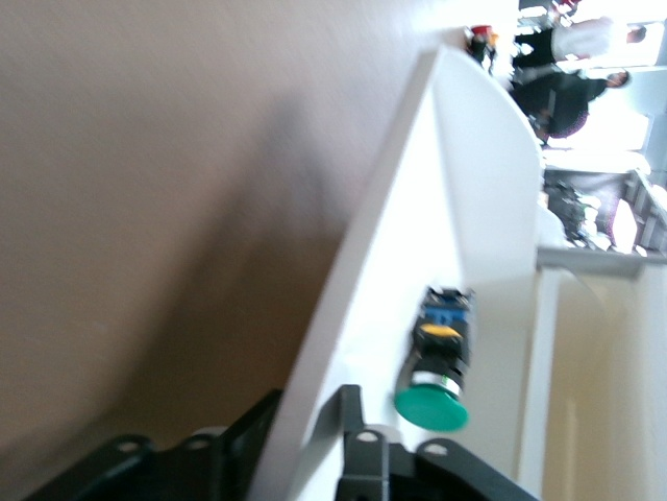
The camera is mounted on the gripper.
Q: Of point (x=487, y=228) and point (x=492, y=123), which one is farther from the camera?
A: The more distant is point (x=487, y=228).
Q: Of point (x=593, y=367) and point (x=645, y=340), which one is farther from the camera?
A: The more distant is point (x=593, y=367).
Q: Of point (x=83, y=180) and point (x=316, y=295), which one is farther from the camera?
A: The more distant is point (x=316, y=295).
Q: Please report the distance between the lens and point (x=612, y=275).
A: Approximately 32.1 centimetres.
